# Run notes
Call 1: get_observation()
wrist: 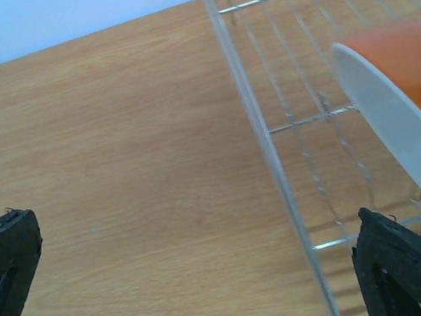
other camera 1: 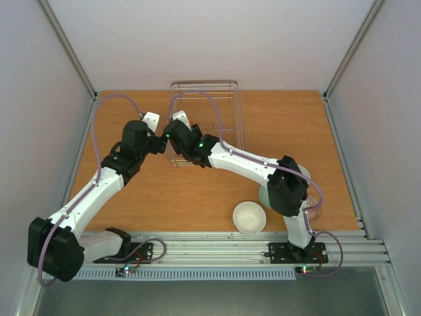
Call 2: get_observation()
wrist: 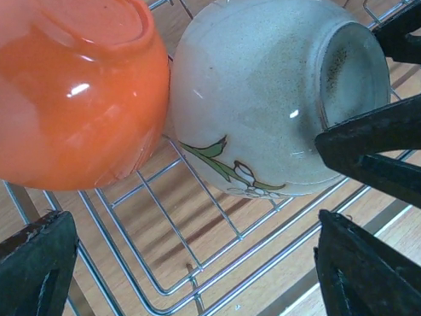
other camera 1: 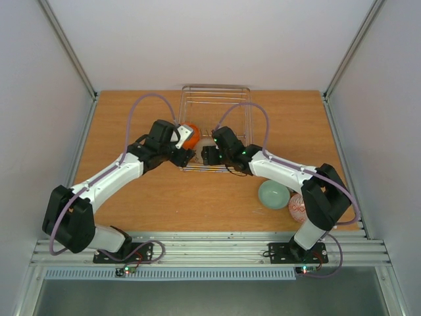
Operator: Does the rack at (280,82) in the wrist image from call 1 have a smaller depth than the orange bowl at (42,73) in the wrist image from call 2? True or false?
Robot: False
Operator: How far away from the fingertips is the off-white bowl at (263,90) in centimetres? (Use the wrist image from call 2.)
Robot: 6 cm
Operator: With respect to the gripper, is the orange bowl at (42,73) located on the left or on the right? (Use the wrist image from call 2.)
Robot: Left
